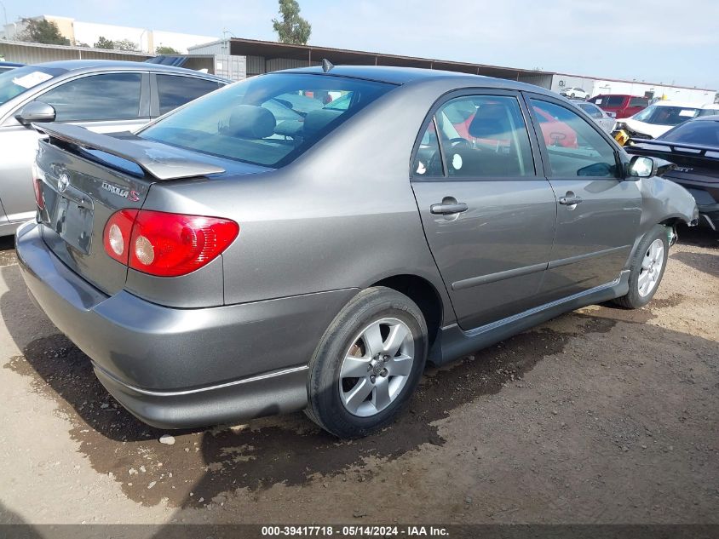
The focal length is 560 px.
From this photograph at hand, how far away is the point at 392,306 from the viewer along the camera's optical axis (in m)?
2.45

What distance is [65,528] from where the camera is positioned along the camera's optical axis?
6.56 feet

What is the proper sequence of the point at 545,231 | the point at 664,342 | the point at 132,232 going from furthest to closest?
the point at 664,342
the point at 545,231
the point at 132,232

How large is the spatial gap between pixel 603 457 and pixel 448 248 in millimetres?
1222

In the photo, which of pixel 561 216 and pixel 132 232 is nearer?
pixel 132 232

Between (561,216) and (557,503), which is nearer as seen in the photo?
(557,503)

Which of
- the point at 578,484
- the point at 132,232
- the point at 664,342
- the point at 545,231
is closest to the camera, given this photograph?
the point at 132,232

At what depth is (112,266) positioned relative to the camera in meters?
2.07

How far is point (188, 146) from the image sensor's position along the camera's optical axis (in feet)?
8.52

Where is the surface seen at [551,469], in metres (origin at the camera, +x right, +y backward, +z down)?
(0.86, -2.49, 0.90)

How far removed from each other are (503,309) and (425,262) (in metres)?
0.83

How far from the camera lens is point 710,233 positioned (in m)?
7.46

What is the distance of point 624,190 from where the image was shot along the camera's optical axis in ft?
12.2

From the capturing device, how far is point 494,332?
312cm

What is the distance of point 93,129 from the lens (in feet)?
15.8

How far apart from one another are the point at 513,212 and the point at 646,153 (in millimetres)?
4938

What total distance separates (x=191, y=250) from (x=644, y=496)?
2111 millimetres

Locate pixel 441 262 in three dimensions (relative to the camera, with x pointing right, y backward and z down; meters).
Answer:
(0.38, -2.59, -0.03)

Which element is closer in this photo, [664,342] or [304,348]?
[304,348]

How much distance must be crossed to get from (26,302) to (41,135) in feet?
4.36

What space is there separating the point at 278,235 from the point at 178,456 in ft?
3.67

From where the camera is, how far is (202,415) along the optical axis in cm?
205

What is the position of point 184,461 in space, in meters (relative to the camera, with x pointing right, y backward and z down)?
(-0.75, -2.39, 0.82)
